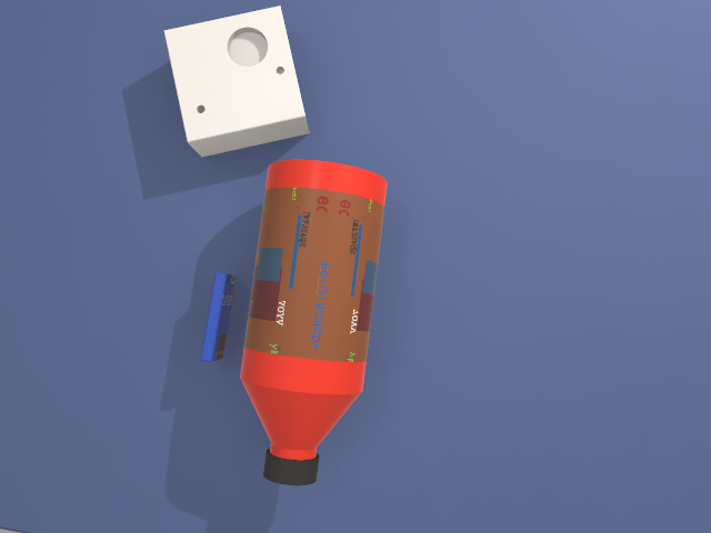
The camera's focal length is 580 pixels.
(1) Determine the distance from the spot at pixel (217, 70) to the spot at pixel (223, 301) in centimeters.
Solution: 13.7
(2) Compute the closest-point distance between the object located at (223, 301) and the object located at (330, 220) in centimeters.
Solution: 1.7
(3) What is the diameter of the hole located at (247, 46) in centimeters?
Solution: 2.4
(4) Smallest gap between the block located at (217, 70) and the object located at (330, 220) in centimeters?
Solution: 2.7
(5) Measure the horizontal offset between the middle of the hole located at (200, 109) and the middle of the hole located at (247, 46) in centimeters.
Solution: 4.7
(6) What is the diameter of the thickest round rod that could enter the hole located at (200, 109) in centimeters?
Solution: 0.5
